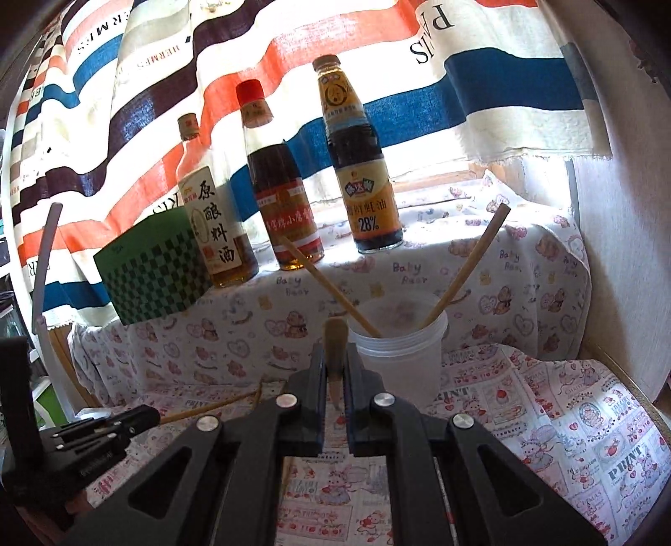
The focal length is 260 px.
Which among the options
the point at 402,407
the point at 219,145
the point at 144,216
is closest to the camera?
the point at 402,407

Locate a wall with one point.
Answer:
(621, 252)

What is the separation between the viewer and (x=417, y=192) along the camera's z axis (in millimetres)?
371

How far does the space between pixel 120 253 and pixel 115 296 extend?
86 millimetres

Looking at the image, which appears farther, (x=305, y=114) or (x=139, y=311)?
(x=139, y=311)

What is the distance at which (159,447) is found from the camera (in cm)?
23.7

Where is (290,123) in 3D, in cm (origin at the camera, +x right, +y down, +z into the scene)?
(-5.5, -20.6, 28.2)

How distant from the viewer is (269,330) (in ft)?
1.032

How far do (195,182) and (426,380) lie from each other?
13.88 inches

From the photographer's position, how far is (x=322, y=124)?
264 millimetres

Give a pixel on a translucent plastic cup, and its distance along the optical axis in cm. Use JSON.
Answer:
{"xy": [399, 366], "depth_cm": 20.7}

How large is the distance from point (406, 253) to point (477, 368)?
16.2 centimetres

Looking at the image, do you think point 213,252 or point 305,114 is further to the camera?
point 213,252

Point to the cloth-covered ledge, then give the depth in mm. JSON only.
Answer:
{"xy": [440, 261], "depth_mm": 259}

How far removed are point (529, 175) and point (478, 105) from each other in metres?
0.221

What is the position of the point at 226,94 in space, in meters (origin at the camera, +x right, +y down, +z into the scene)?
(-0.145, -0.256, 0.257)

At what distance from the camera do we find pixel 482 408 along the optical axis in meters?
0.204

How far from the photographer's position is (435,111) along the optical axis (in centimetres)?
25.5

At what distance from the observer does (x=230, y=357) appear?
0.343m

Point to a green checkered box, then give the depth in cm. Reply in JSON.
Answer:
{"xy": [155, 273], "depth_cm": 27.6}

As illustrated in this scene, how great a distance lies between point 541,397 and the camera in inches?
7.15
